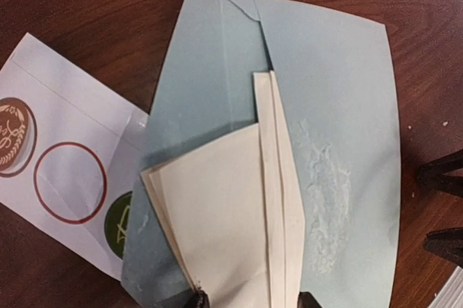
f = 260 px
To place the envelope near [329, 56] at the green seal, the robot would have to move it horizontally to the left in the image.
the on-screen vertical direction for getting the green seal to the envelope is up
